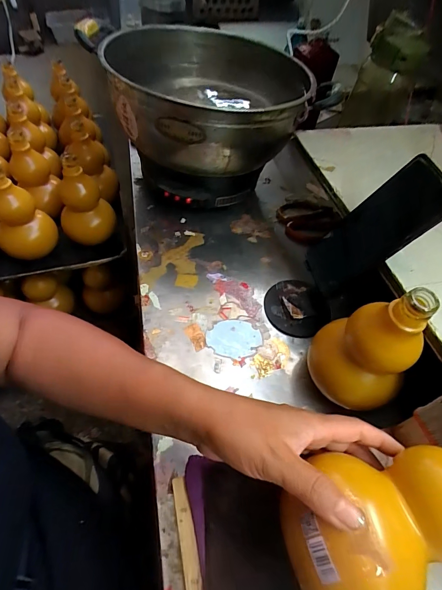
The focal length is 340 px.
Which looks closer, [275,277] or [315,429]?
[315,429]

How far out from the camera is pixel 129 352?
299mm

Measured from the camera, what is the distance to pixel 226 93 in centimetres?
53.8

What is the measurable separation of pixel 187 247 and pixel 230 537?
1.219ft

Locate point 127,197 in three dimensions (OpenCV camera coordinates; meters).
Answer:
(-0.378, -0.395, 1.368)

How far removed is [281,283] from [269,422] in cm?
28.1

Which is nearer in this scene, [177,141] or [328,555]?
[328,555]

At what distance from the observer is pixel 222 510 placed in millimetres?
284

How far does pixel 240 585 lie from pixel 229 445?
0.381 feet

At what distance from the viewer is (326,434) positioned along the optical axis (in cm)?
24.4

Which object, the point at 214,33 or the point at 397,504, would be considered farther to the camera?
the point at 214,33

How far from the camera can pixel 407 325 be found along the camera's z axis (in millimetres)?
289

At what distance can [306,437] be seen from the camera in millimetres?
237

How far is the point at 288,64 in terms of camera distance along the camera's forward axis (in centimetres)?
58.3

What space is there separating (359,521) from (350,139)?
486mm

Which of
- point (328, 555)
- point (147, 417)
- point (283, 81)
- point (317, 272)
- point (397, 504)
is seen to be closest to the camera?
point (328, 555)

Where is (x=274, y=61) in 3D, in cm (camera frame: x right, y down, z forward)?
(8.9, -38.9, 56.4)

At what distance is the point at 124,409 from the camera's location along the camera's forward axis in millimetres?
283

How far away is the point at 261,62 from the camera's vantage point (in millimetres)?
558

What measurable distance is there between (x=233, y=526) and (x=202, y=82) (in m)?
0.600

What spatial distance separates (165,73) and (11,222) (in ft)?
1.159

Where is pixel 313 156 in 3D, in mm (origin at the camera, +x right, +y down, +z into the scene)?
(130, -194, 476)

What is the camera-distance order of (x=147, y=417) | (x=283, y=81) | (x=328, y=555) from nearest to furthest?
(x=328, y=555)
(x=147, y=417)
(x=283, y=81)
